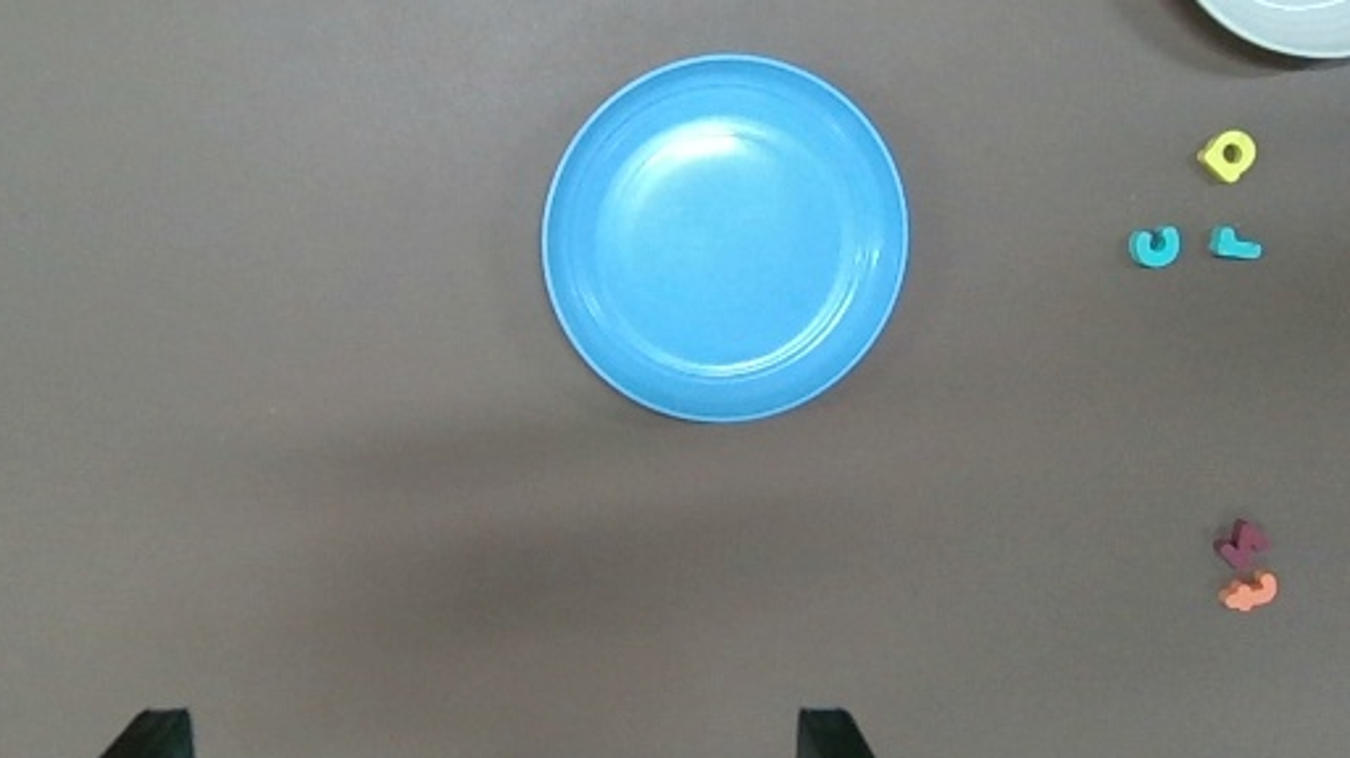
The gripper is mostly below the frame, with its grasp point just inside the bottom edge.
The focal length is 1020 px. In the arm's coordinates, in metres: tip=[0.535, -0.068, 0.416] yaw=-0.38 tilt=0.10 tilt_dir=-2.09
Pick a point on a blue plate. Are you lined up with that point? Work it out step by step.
Blue plate: at (722, 240)
Spot straight below the gripper: (554, 320)
Offset right in the picture ≈ 0.093 m
Offset up in the picture ≈ 0.044 m
Picture right, in the arm's axes = (cos(yaw), sin(yaw)) = (cos(-0.38), sin(-0.38)) = (0.929, -0.371)
Picture up, in the arm's axes = (-sin(yaw), cos(yaw)) = (0.371, 0.929)
Move = offset right * picture right + offset up * picture up = 0.093 * (0.929, -0.371) + 0.044 * (0.371, 0.929) = (0.103, 0.006) m
New position = tip + move = (0.535, -0.068) + (0.103, 0.006) = (0.638, -0.062) m
Distance to move = sqrt(0.103^2 + 0.006^2) = 0.103 m
Lined up (within 0.02 m)? 0.103 >= 0.02, so no
